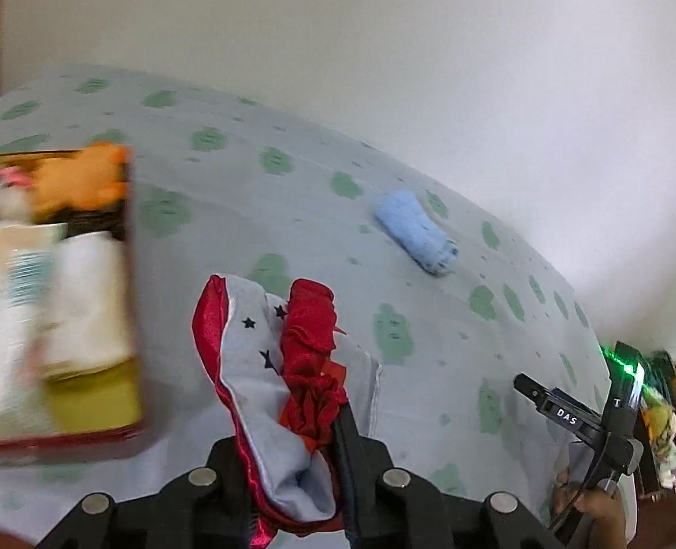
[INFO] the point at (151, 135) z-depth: 37 centimeters
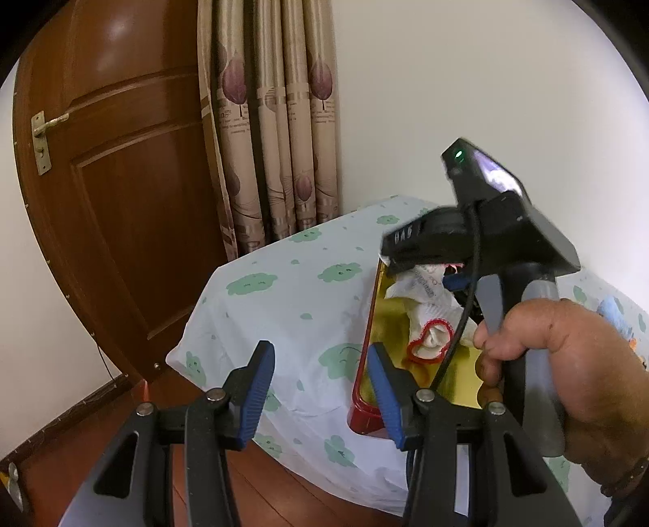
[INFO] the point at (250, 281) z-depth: 34 centimeters
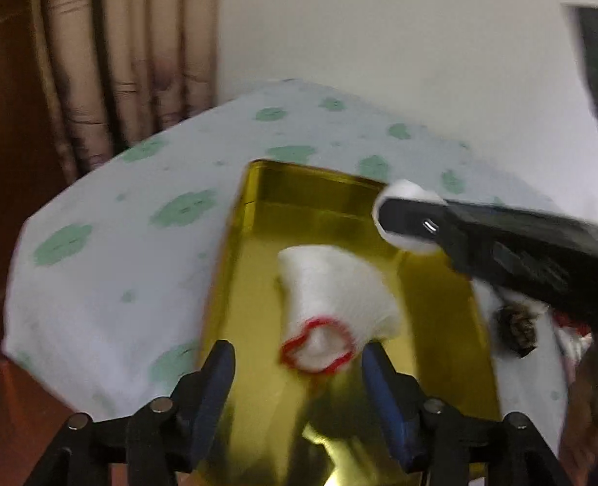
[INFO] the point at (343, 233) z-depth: 28 centimeters
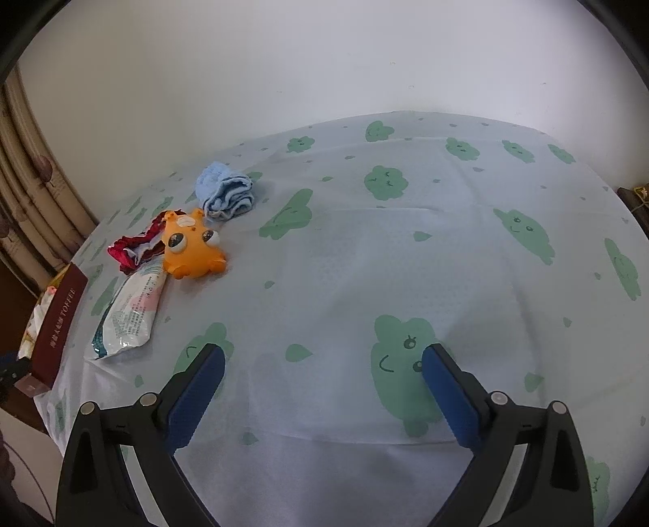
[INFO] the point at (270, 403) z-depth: 12 centimeters
